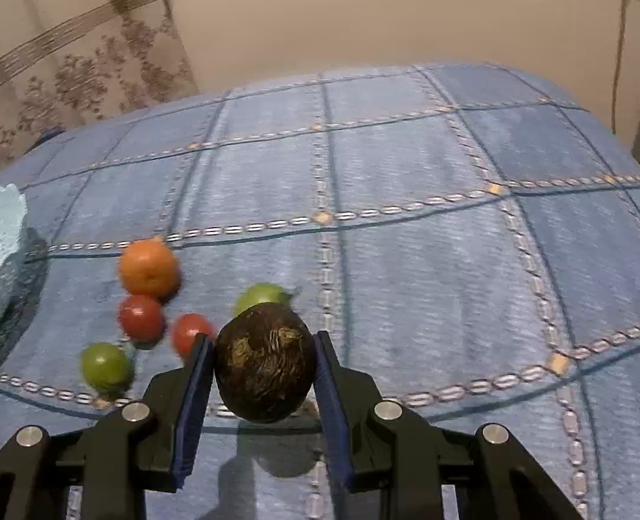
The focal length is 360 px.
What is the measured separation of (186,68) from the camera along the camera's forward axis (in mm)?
964

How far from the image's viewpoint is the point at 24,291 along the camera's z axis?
0.232 meters

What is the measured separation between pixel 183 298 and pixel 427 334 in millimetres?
148

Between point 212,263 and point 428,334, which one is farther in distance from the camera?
point 212,263

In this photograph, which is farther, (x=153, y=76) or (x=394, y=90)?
(x=153, y=76)

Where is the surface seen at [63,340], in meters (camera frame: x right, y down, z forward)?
(-0.174, 0.058, 0.200)

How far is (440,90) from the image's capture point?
1.159ft

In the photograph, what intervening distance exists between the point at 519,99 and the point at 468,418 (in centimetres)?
32.9

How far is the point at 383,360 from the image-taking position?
17.9 centimetres

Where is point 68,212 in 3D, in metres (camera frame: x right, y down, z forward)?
(-0.242, -0.046, 0.289)

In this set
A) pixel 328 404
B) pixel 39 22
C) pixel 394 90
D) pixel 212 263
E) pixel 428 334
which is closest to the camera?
pixel 328 404

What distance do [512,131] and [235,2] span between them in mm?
927

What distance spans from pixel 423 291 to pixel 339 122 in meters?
0.206

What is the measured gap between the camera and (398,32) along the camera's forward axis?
0.893 metres

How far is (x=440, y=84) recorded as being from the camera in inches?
14.31

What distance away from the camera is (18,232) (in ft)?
0.665

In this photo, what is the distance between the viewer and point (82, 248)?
0.258 m

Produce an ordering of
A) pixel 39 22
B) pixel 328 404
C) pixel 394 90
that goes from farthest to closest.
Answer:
pixel 39 22
pixel 394 90
pixel 328 404

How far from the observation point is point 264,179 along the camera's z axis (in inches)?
11.27

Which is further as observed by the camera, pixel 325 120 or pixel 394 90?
pixel 394 90

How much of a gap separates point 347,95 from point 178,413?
0.384 m

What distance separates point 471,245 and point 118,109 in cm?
75.6

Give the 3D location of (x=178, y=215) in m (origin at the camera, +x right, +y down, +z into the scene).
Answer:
(-0.112, -0.036, 0.270)
